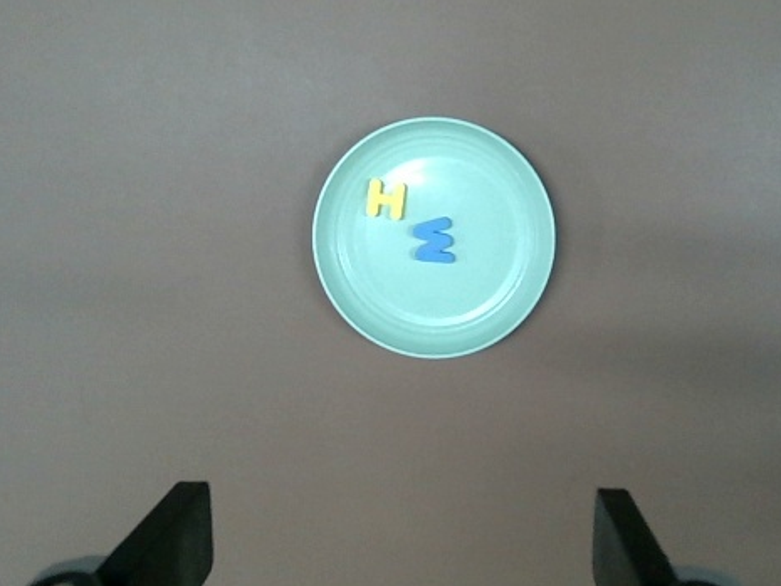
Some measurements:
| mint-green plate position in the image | x=482, y=308 |
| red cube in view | no |
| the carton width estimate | not visible |
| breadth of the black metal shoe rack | no black metal shoe rack in view |
